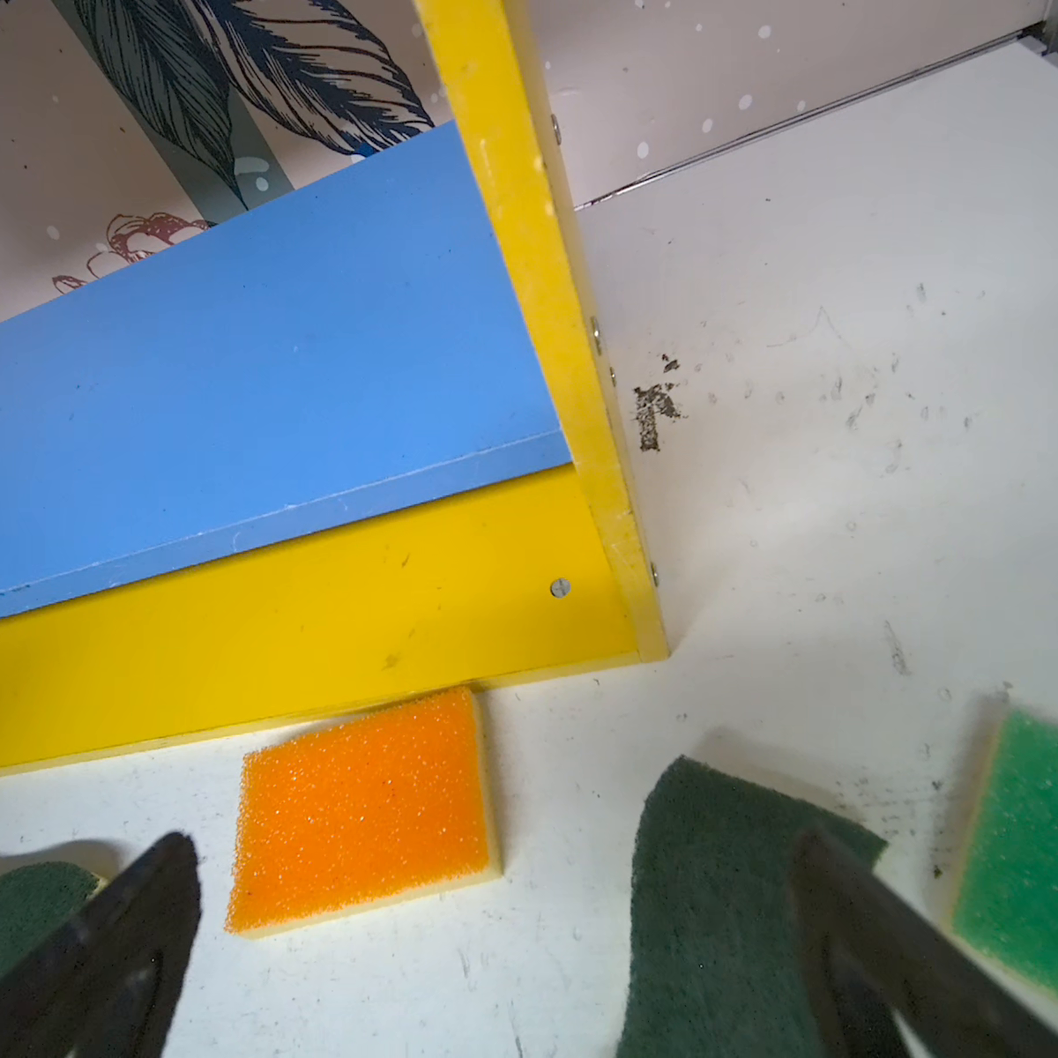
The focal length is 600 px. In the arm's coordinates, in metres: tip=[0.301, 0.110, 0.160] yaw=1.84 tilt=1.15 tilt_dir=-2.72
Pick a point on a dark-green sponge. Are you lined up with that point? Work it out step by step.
Dark-green sponge: pixel (705, 897)
Spot straight below the gripper: (626, 943)
Error right in the picture ≈ 0.027 m
Error up in the picture ≈ 0.011 m
Picture right, in the arm's axes = (cos(yaw), sin(yaw)) = (cos(1.84), sin(1.84)) = (-0.266, 0.964)
Picture up, in the arm's axes = (-sin(yaw), cos(yaw)) = (-0.964, -0.266)
Move = error right × picture right + error up × picture up = 0.027 × (-0.266, 0.964) + 0.011 × (-0.964, -0.266) = (-0.018, 0.023) m
Target = tip + move = (0.301, 0.110) + (-0.018, 0.023) = (0.283, 0.133) m
Distance to move = √((-0.018)² + 0.023²) = 0.029 m
Lined up (within 0.02 m)? 0.029 ≥ 0.02, so no
